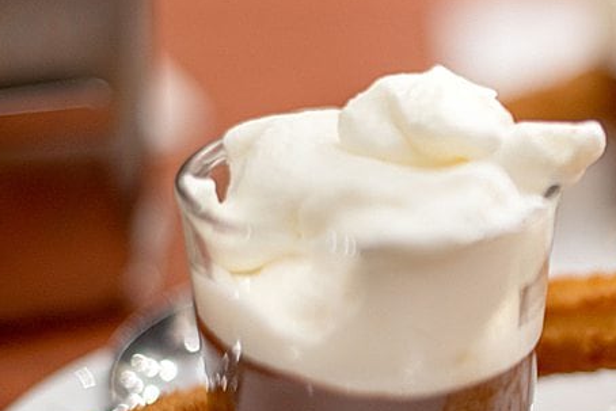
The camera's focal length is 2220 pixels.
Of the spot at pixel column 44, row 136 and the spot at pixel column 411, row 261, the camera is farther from the spot at pixel column 44, row 136.
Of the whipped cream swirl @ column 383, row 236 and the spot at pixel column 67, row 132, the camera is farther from the spot at pixel column 67, row 132.
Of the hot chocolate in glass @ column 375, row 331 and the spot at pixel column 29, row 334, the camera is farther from the spot at pixel column 29, row 334.
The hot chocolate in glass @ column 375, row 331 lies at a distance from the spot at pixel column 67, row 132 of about 16.8 cm.
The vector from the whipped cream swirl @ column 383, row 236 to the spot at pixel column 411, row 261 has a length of 0.6 cm.
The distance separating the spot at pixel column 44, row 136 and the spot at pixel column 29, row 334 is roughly 4.7 cm.
